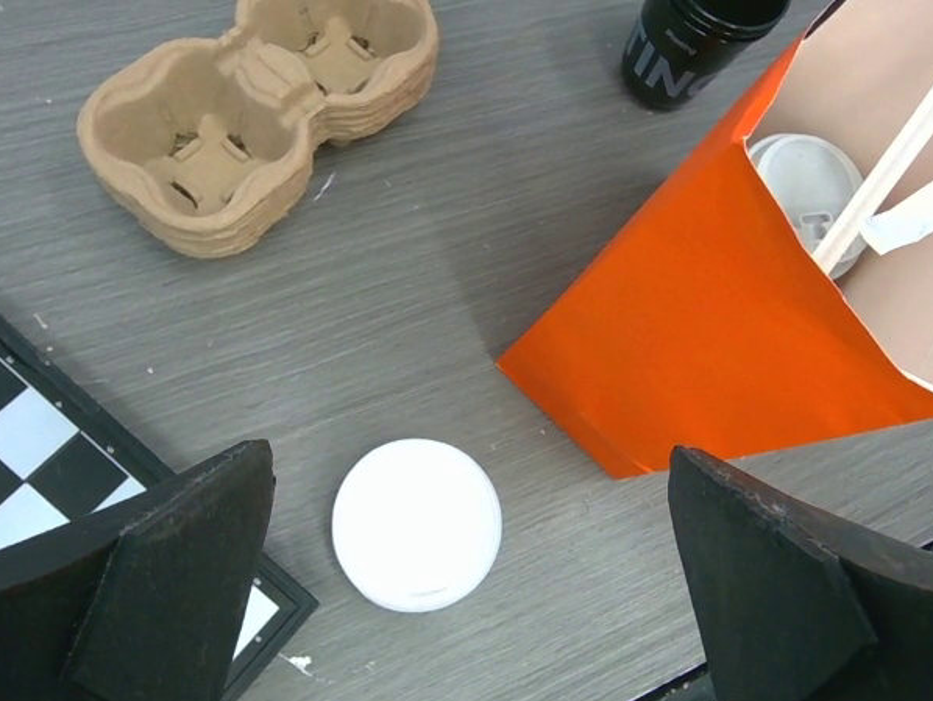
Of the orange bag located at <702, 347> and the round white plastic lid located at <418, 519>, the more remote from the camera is the round white plastic lid.
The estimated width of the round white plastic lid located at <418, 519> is 9.1 cm.
